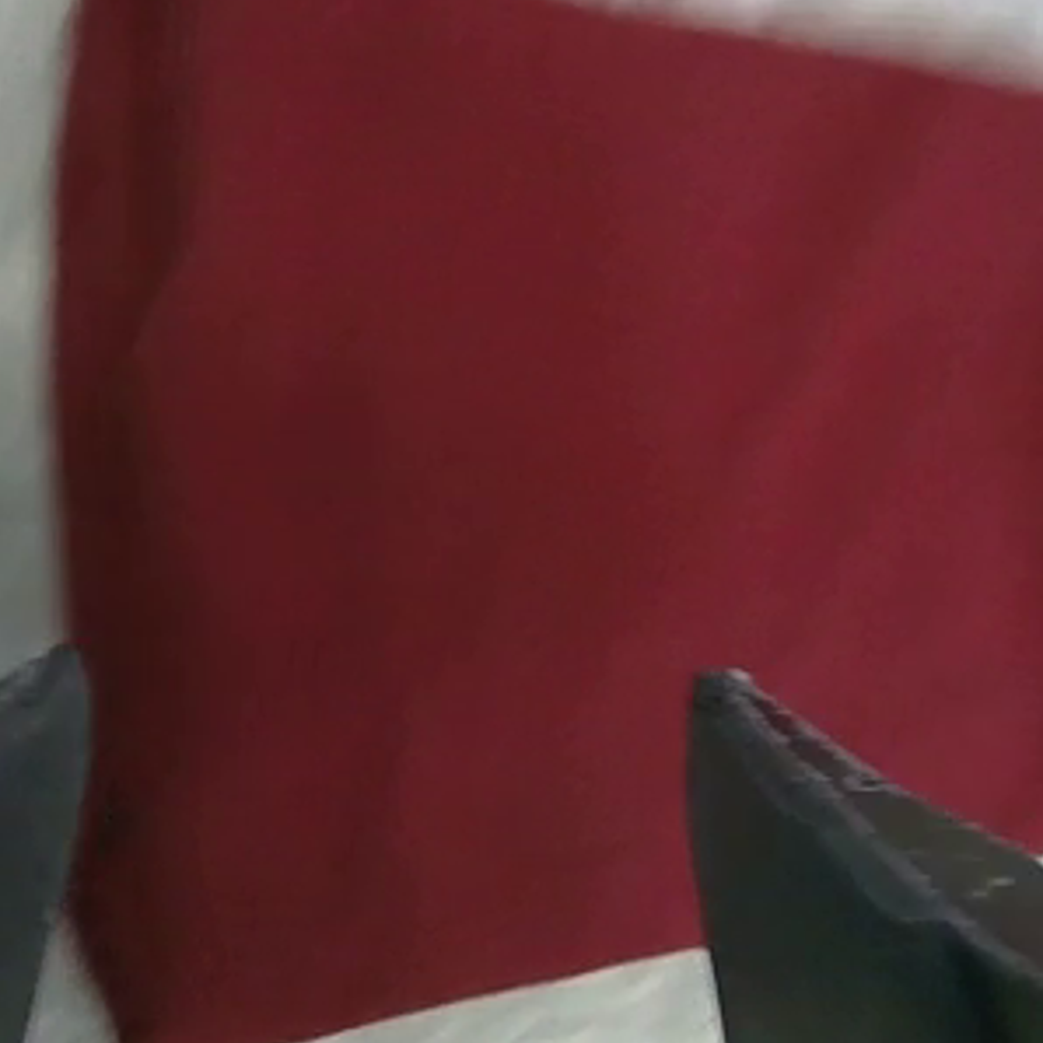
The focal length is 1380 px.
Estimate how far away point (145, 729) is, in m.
0.243
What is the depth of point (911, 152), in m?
0.329
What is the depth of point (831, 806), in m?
0.102
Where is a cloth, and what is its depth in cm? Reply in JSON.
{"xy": [547, 358], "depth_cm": 28.1}
